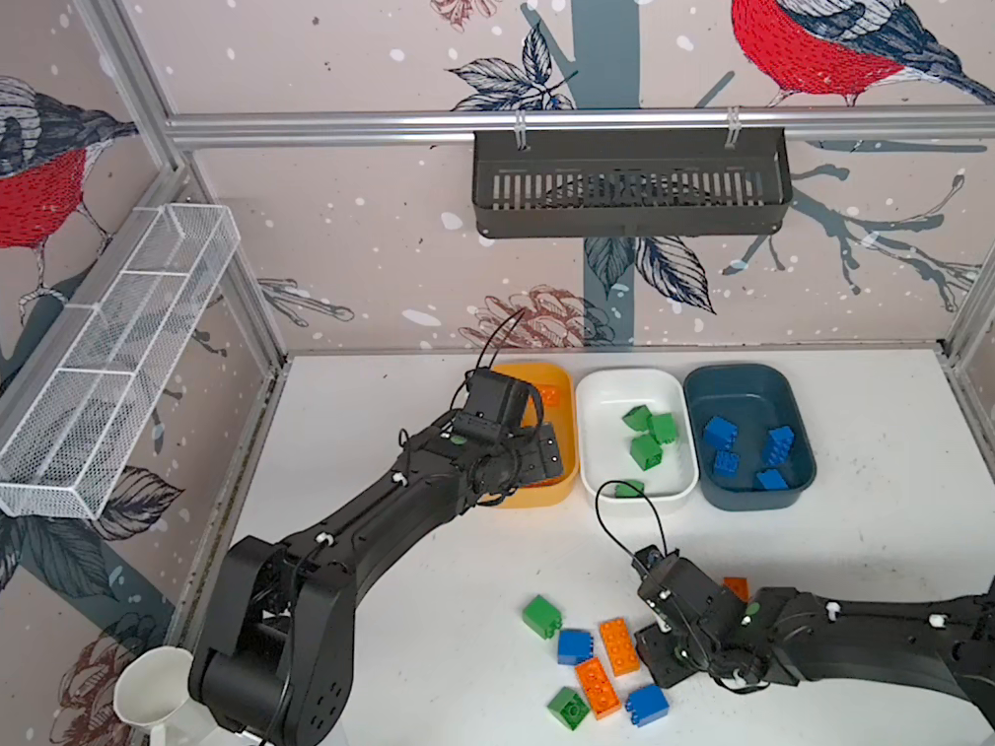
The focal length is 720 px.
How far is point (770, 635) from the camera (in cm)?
62.3
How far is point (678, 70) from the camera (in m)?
0.933
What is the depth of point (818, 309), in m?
1.226
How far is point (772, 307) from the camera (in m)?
1.225
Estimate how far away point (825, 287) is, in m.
1.191
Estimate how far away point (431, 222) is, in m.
1.095
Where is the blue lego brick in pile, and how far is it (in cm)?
(570, 641), 89.5 cm
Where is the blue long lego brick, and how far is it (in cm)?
(779, 440), 103.4 cm
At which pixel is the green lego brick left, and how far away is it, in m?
(544, 619), 0.902 m
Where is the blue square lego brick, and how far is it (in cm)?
(721, 434), 108.7 cm
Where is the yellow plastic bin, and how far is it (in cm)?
(554, 374), 112.8 cm
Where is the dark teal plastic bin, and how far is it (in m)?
(754, 451), 1.086 m
